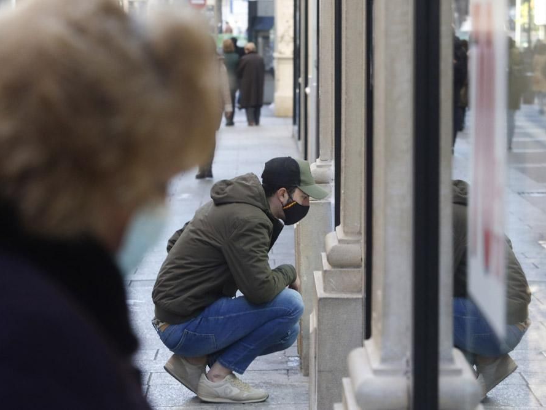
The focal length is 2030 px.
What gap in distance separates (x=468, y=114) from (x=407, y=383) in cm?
108

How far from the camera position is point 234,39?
45439mm

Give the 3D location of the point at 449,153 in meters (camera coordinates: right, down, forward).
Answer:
(0.41, -0.12, 4.66)

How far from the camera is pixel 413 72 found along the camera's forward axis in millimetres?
4550

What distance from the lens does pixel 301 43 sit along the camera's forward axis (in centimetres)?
2802

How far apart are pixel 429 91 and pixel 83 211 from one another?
2.23m

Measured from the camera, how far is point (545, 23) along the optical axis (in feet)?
13.6

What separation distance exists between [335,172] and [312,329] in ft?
4.19

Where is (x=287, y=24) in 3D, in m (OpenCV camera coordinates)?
(0.33, -4.27, 48.06)

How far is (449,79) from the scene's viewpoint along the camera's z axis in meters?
4.53

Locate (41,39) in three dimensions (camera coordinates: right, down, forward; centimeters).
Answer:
(-25, -18, 216)

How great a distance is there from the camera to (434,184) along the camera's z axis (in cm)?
453

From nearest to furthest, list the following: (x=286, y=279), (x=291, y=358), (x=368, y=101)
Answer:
(x=368, y=101) < (x=286, y=279) < (x=291, y=358)

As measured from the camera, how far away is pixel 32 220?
2.23 m

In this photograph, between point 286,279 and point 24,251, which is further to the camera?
point 286,279

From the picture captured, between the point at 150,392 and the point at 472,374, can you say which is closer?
the point at 472,374

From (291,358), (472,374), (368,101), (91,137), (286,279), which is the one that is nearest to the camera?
(91,137)

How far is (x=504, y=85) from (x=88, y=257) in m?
1.30

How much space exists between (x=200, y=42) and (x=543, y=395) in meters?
4.47

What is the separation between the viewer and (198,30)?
2418 mm

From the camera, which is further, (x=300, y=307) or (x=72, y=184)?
(x=300, y=307)

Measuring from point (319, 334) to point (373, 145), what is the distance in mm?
3048

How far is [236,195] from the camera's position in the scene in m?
9.82
